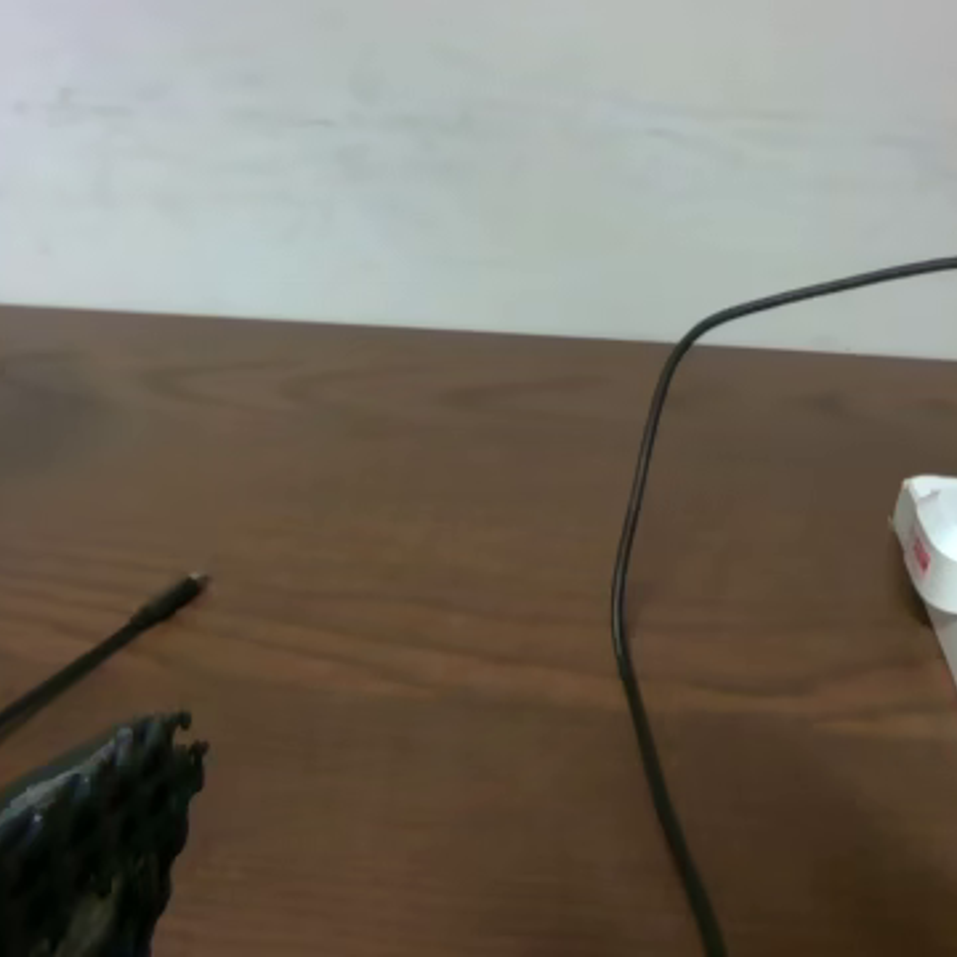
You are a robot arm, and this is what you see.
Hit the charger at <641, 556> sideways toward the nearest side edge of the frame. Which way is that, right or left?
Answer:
right
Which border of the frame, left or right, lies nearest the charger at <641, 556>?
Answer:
right
